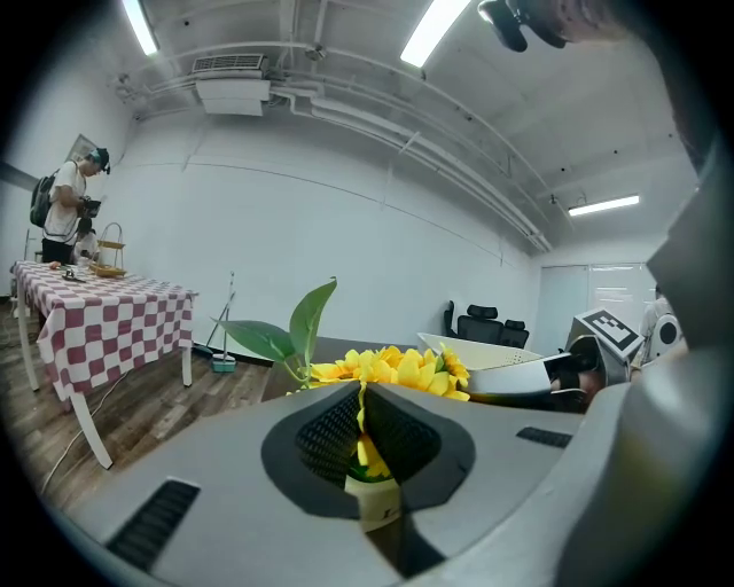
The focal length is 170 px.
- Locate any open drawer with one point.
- no open drawer visible
